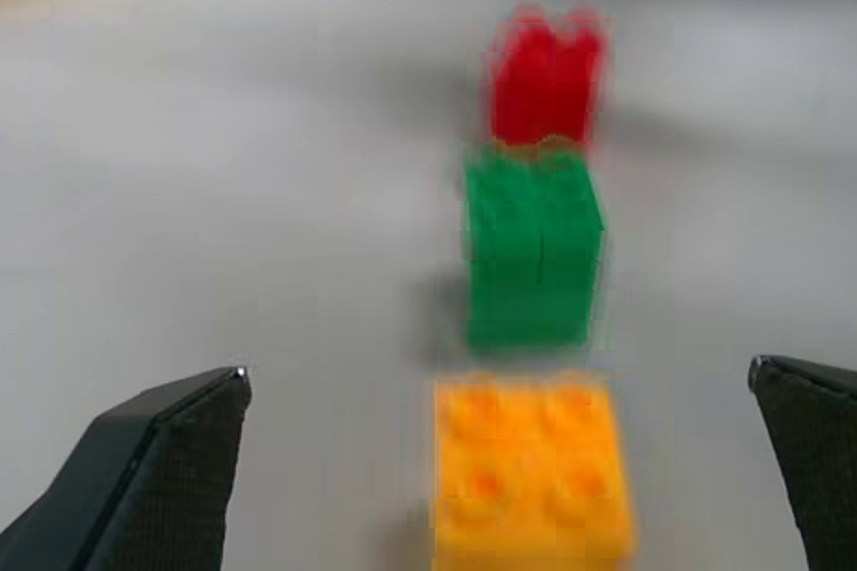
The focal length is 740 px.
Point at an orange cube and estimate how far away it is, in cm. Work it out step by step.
Location: (534, 517)
Edge pixels: (432, 506), (631, 506)
Span in pixels = 631 − 432 = 199 px
Actual span ≈ 3.0 cm
Distance = focal length × actual span / span in pixels = 740 × 3.0 / 199 = 11.2 cm
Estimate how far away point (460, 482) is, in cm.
11.2
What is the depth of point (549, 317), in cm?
16.8
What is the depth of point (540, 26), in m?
0.211
